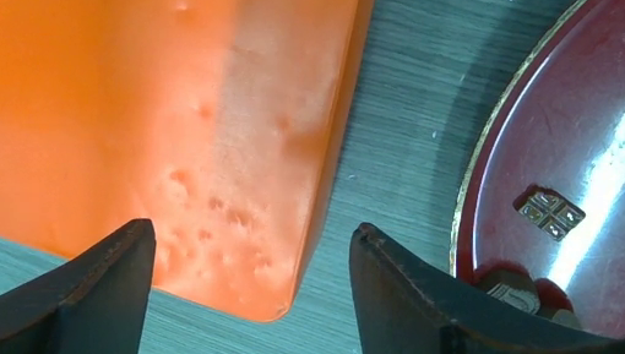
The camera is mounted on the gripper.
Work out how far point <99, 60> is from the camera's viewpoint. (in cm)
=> It's 19.0 cm away.
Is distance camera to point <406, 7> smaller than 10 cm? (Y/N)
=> N.
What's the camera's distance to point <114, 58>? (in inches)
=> About 7.4 in from the camera.
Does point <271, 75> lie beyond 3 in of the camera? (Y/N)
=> Y.
